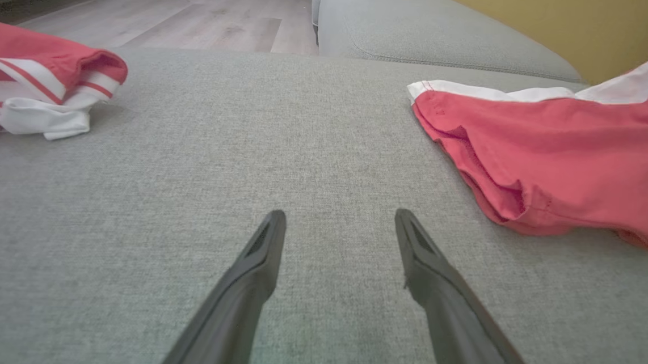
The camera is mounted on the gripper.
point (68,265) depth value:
12 cm
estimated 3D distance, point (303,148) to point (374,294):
10 cm
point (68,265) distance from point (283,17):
238 cm
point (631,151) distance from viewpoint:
18 cm
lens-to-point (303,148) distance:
19 cm
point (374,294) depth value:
12 cm
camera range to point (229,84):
25 cm
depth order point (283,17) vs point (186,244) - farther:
Point (283,17)
